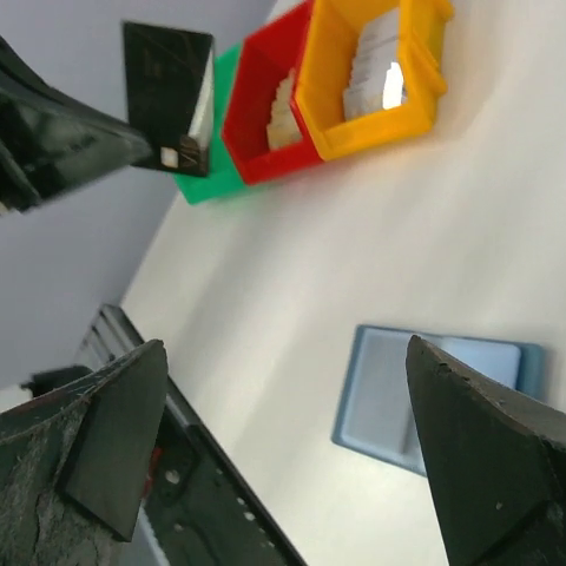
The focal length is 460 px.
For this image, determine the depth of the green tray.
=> 0.581 m.
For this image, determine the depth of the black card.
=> 0.261 m.
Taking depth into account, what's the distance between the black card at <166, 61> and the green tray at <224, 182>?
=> 0.320 m.
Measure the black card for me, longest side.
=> 0.080 m.
